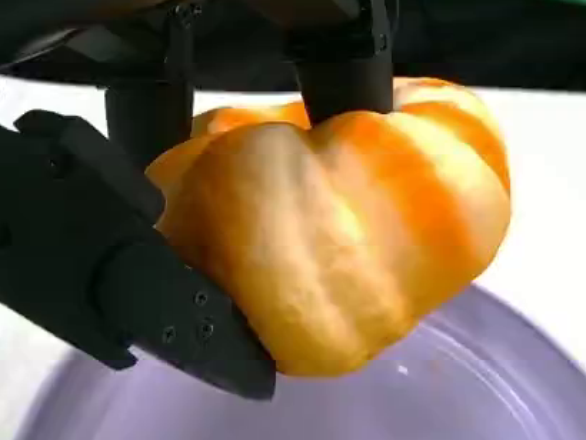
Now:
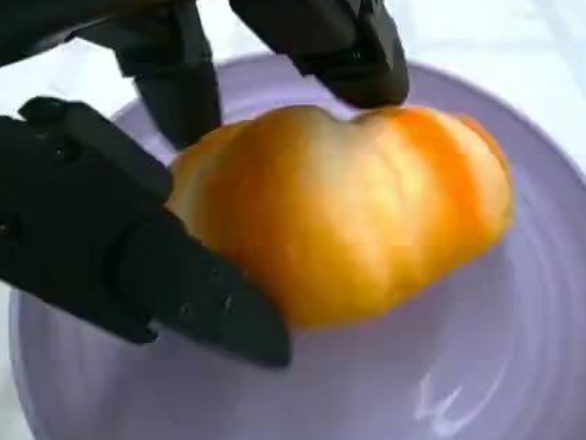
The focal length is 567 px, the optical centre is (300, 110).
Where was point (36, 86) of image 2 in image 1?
hidden
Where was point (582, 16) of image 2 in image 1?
[559, 210]
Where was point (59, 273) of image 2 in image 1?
on the gripper
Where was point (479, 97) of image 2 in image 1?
[479, 295]
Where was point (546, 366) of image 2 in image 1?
out of view
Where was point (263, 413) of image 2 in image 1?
out of view
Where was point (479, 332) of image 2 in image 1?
out of view
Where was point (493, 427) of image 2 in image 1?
out of view
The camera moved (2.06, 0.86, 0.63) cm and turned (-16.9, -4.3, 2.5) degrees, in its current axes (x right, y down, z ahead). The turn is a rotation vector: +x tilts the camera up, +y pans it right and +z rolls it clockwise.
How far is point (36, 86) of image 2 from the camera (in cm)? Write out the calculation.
Match in image 1: hidden, so can't triangulate
Depth by eye ≈ 28.2 cm
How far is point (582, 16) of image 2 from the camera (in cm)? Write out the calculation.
Match in image 1: (559, 210)
Lens distortion: small
Corrected for the turn = (559, 210) rotated by (16.9, 4.3, -2.5) degrees = (612, 29)
Shift in x = 612 - 582 = 30 px
Pixels from centre = 612 - 300 = 312 px
Depth = (focal length × move right - pixels from centre × move ahead) / shift = (567 × 2.06 - 312 × 0.63) / 30 = (1168.02 - 196.56) / 30 = 971.46 / 30 = 32.4 cm
